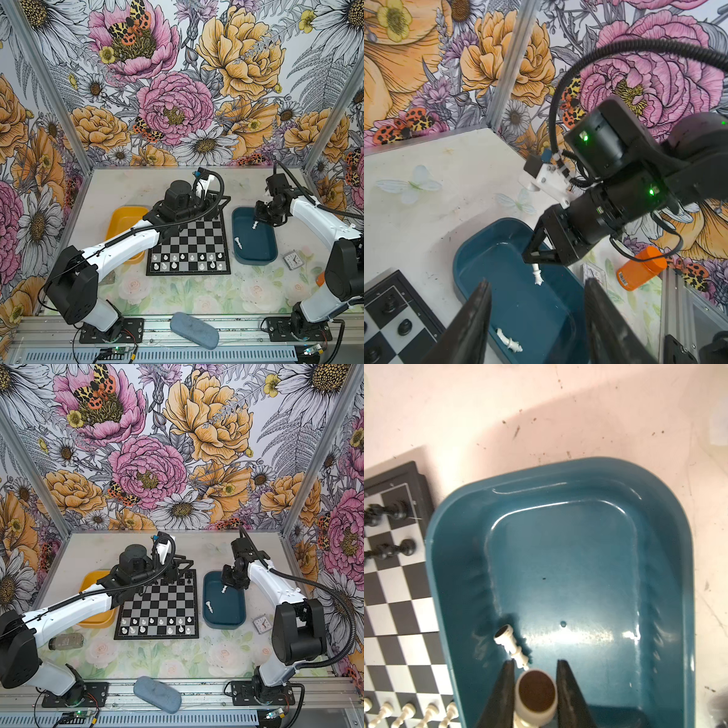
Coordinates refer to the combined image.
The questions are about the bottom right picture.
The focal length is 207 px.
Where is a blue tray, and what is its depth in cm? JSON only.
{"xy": [438, 582], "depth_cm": 15.3}
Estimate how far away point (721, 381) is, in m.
0.137
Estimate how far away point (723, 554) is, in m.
0.155
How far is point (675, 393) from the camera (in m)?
0.145
